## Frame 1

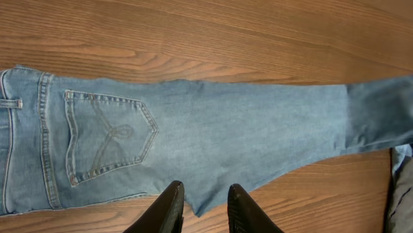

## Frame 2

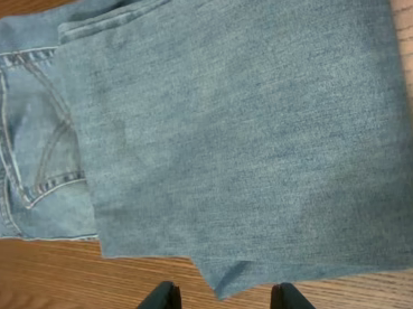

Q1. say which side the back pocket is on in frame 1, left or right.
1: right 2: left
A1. 2

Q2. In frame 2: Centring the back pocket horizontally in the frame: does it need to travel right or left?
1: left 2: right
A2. 2

